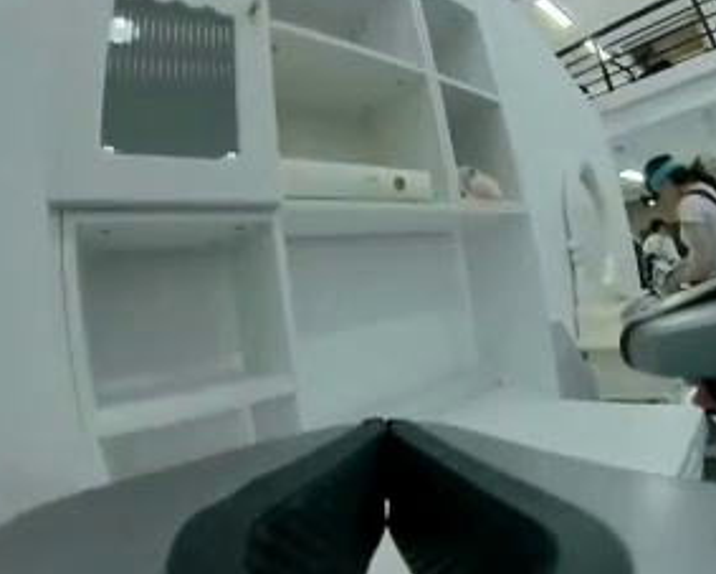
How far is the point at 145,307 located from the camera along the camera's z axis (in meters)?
0.623

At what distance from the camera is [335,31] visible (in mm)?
877

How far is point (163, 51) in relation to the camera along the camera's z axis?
0.425 m

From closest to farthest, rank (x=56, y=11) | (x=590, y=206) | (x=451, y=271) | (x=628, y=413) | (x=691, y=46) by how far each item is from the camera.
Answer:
(x=56, y=11) → (x=628, y=413) → (x=451, y=271) → (x=590, y=206) → (x=691, y=46)

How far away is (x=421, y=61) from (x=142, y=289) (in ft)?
2.419

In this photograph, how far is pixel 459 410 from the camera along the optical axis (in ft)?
3.260

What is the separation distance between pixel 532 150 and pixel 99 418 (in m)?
1.653

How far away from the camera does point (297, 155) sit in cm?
78.8

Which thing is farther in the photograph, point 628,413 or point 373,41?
point 373,41

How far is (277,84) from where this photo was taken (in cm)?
70.6

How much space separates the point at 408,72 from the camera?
729 mm

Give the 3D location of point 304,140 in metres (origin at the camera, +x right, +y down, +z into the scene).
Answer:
(-0.121, -0.323, 0.800)

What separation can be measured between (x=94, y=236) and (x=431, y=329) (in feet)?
2.621

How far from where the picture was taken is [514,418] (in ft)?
2.863

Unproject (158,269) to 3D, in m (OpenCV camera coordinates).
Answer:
(-0.352, -0.024, 0.637)

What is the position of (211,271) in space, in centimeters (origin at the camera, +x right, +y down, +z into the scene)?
(-27.2, -2.4, 68.9)

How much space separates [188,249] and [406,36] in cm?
68.1

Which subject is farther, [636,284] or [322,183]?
[636,284]

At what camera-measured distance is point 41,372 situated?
0.365 meters

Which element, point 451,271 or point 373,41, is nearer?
point 373,41

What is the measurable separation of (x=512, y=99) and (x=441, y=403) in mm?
1247

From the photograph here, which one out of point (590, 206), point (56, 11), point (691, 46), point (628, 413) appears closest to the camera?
point (56, 11)

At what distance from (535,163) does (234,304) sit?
4.414 ft
